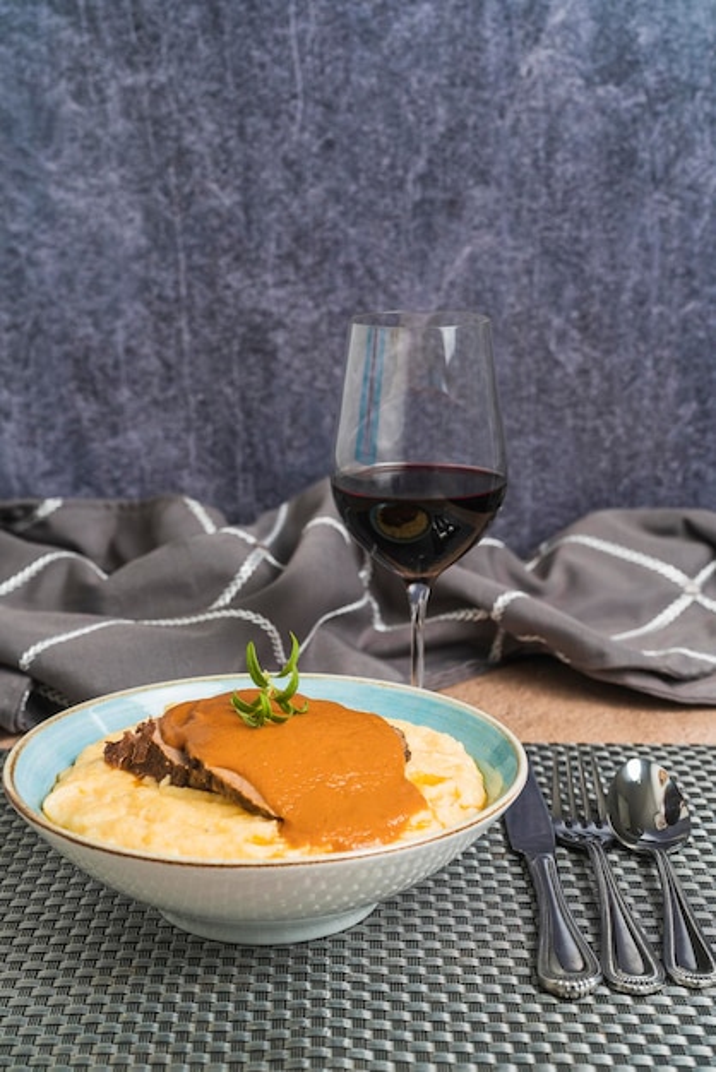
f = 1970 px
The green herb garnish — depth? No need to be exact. about 837 millimeters
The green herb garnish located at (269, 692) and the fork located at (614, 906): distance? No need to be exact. about 169 millimeters
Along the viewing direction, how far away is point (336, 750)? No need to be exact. about 798 millimeters
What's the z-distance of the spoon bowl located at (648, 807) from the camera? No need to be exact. about 903 millimeters
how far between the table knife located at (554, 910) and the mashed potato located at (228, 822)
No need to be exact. about 145 millimeters
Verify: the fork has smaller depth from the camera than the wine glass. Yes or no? yes
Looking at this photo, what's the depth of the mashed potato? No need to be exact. about 770 millimeters
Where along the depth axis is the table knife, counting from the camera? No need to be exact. about 813 millimeters
